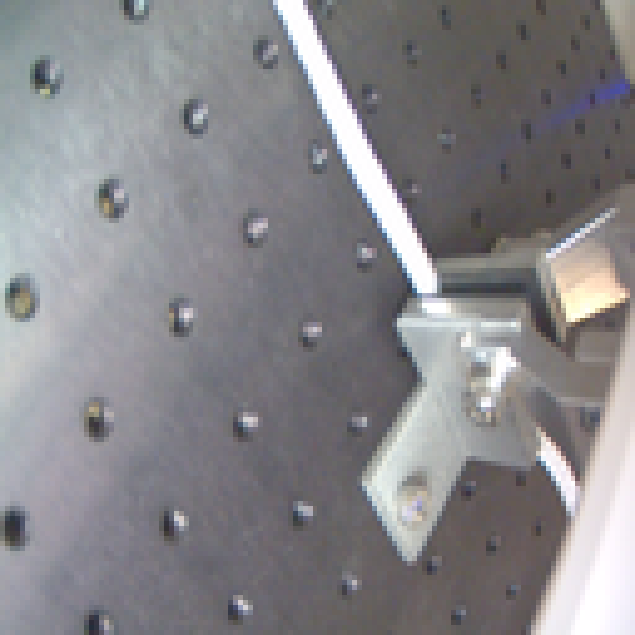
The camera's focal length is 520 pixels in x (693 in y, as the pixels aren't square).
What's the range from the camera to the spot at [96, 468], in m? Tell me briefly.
Looks like 0.100 meters.
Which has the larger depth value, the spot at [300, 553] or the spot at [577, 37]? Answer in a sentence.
That would be the spot at [577, 37].
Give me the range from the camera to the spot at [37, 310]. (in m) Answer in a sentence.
The camera is 0.094 meters from the spot at [37, 310].
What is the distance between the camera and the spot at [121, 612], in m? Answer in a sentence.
It's about 0.102 meters away.
